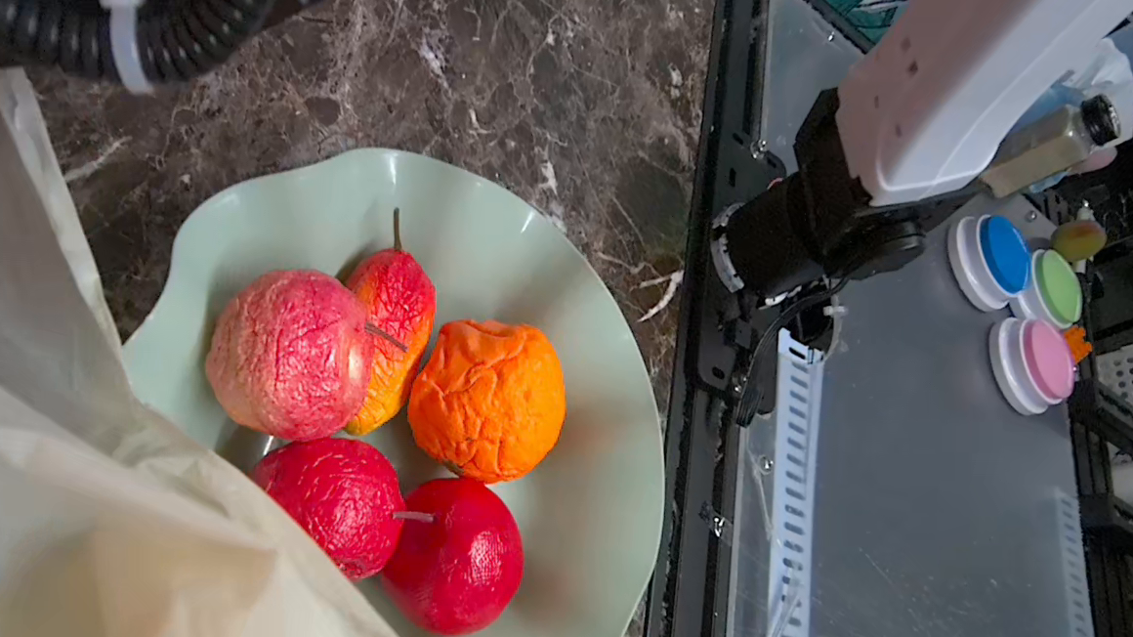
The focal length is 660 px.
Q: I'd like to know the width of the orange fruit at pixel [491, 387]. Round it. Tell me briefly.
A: It measures about 7 centimetres.
